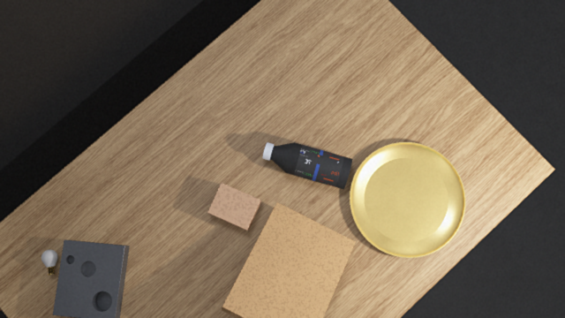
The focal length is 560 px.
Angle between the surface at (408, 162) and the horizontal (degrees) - 1°
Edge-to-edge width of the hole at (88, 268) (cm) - 3 cm
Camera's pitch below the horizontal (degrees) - 81°
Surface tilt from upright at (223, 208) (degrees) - 90°
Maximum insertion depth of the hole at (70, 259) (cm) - 1 cm
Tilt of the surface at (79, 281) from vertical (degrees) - 90°
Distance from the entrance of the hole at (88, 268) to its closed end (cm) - 1 cm
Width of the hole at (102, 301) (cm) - 3 cm
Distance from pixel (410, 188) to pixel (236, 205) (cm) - 31 cm
